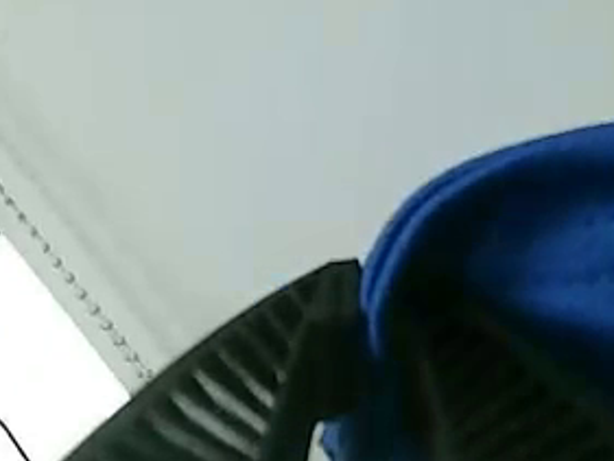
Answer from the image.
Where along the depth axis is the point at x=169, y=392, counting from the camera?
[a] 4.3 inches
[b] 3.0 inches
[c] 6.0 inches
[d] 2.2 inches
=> a
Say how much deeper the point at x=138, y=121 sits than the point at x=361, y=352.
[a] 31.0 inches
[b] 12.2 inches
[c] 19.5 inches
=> c
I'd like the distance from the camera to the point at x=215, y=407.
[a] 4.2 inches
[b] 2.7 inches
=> a
